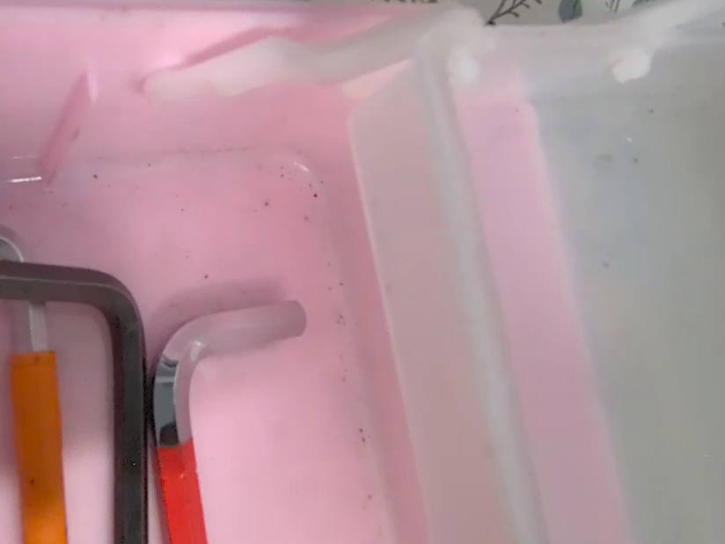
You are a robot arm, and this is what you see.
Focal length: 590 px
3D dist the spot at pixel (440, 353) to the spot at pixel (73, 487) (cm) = 9.8
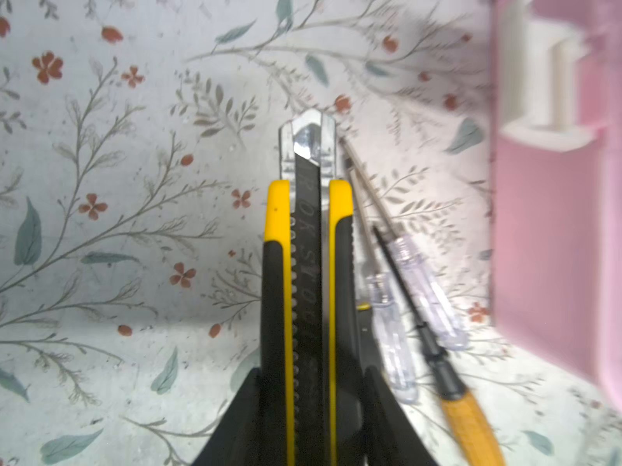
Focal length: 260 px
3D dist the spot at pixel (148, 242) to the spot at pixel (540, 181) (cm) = 22.6
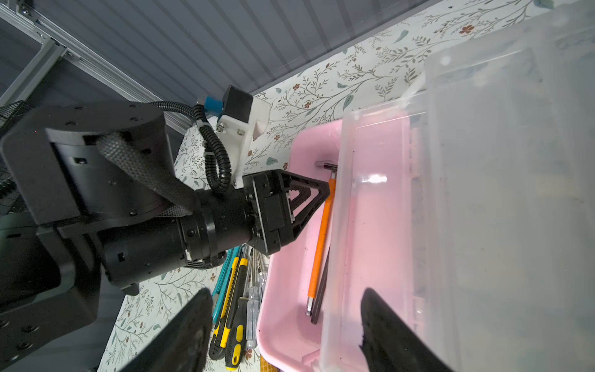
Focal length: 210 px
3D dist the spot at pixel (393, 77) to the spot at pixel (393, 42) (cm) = 7.9
